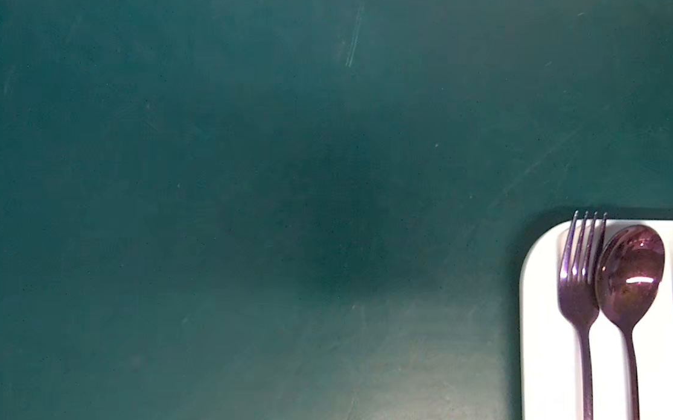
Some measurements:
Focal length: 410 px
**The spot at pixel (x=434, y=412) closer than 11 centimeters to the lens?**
No.

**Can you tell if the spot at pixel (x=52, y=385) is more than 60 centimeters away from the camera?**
No.

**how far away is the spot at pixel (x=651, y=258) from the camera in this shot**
Estimated at 19.6 centimeters.

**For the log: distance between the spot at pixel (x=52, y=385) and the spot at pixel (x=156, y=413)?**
It comes to 5.3 centimeters.

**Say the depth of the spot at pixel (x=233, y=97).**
That's 24.2 centimeters.

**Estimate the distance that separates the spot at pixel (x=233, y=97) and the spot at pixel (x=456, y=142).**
I get 13.0 centimeters.

